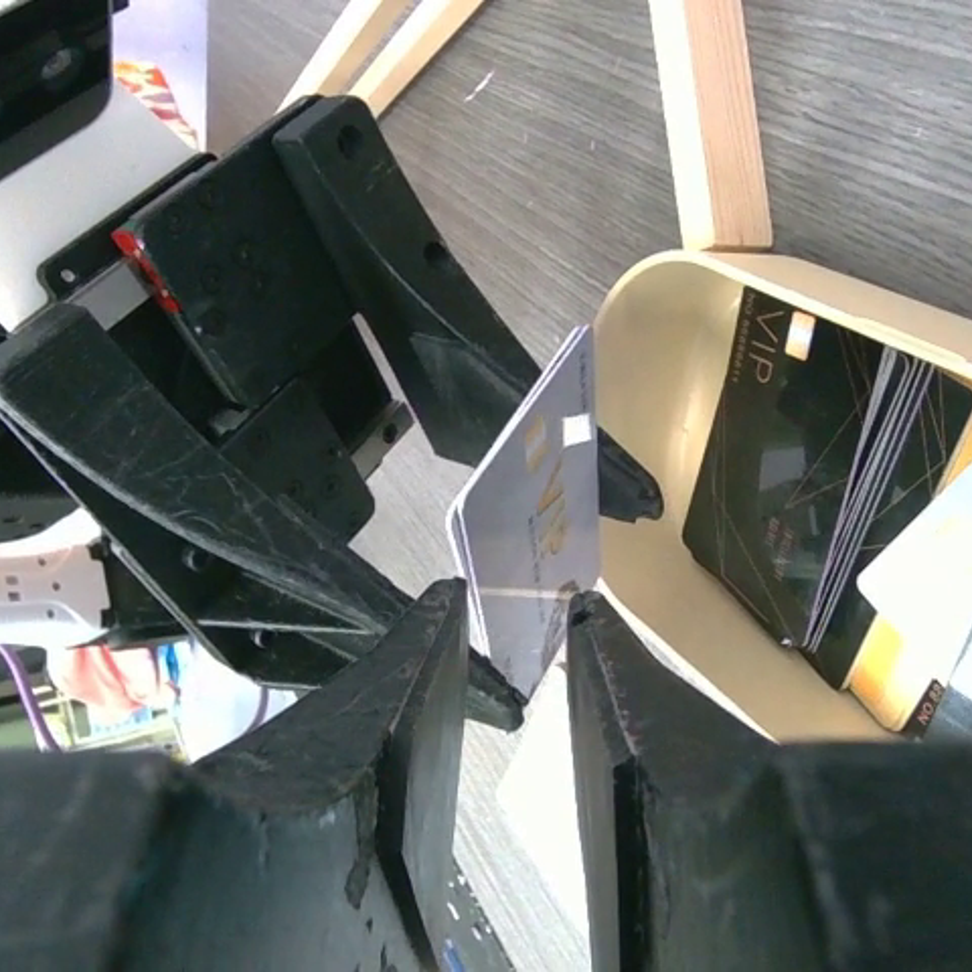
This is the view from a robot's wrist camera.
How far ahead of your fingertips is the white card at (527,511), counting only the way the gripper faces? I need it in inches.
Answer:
0.9 inches.
